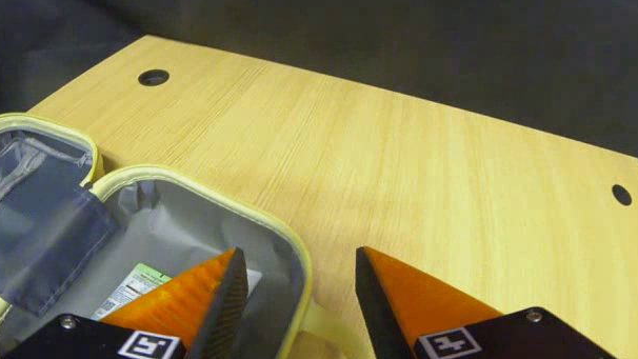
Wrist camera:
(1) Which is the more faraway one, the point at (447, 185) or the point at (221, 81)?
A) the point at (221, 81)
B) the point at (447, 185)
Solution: A) the point at (221, 81)
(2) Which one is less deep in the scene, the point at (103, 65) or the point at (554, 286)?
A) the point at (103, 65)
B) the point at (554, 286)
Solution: B) the point at (554, 286)
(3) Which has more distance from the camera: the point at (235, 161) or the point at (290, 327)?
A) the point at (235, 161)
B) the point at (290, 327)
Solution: A) the point at (235, 161)
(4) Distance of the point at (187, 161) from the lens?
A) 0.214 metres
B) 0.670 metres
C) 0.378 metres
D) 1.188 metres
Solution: C) 0.378 metres
